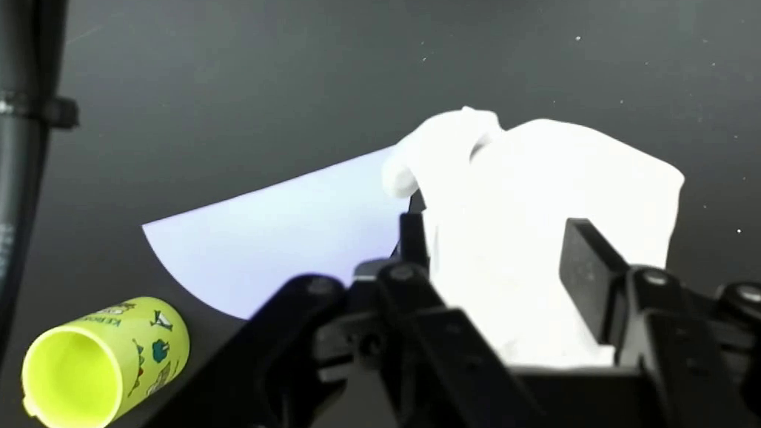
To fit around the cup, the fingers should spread 8 cm.
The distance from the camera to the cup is 46 cm.
